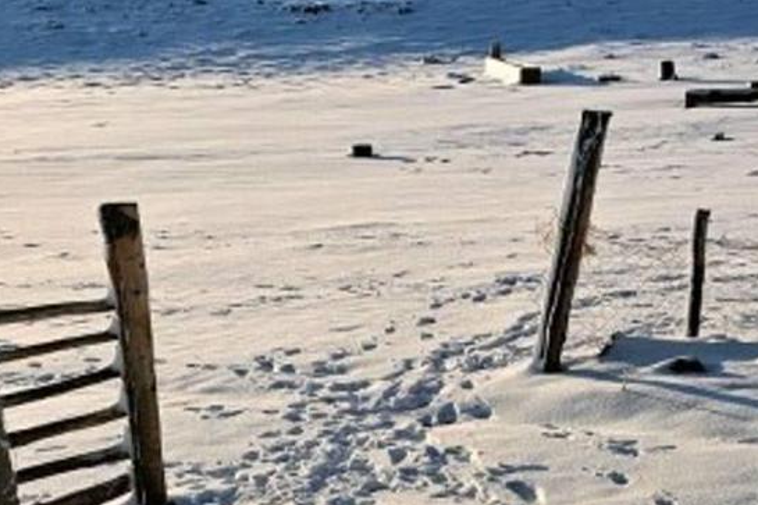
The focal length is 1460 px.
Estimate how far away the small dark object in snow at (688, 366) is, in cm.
879.7
